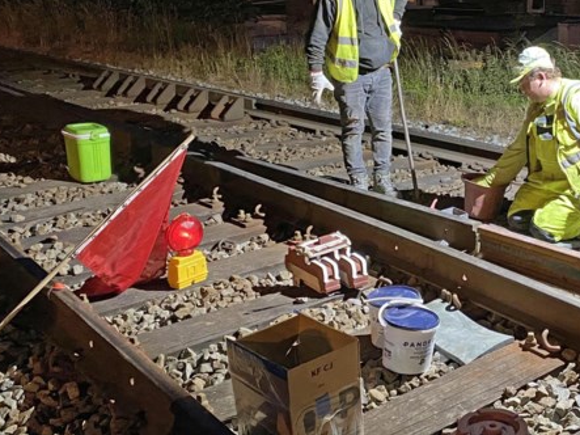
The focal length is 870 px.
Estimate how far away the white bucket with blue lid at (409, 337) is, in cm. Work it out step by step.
Endpoints: (410, 300), (410, 375)
Real size ≈ 36.2 cm
Apparent size = 375 - 300 = 75 px
Distance from the camera = focal length × real size / apparent size = 870 × 36.2 / 75 = 419.9 cm
